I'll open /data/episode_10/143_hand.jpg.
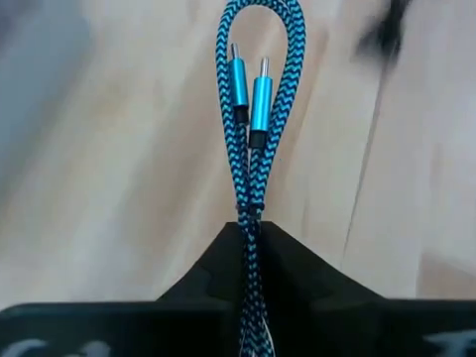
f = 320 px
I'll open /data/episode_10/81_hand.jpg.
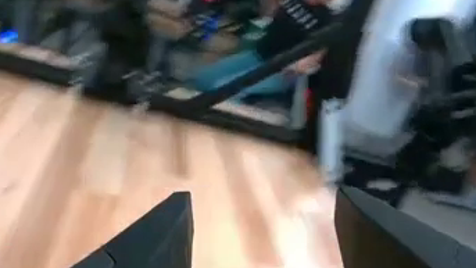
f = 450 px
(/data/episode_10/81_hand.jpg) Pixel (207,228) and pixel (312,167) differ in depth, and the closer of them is pixel (207,228).
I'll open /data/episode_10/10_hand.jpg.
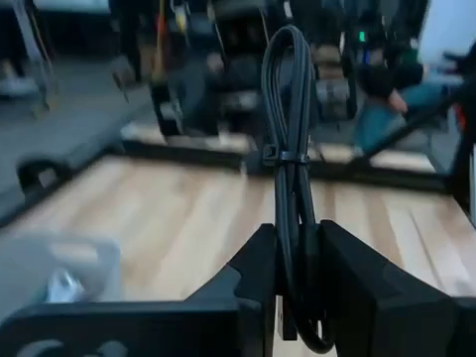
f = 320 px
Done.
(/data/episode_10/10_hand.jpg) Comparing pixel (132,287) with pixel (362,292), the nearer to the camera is pixel (362,292).
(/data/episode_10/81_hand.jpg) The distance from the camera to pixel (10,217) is 38.2 centimeters.
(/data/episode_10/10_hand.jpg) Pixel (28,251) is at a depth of 36.7 centimeters.
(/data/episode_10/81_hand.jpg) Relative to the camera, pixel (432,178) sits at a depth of 90.7 centimeters.
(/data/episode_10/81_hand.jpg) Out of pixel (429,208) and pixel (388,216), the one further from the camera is pixel (429,208).
